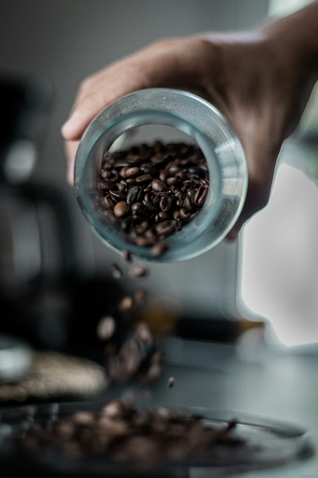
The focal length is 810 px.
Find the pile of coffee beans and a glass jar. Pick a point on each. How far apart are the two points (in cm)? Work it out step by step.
Pile of coffee beans: pixel (134, 436), depth ≈ 38.7 cm
Glass jar: pixel (184, 124), depth ≈ 41.6 cm
Difference across the image ≈ 15.5 cm
Depth difference = 41.6 - 38.7 = 2.9 cm
Total distance = sqrt(difference across the image^2 + depth difference^2) = sqrt(15.5^2 + 2.9^2) = 15.8 cm
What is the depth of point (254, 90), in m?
0.467
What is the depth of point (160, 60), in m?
0.443
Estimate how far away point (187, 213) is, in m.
0.425
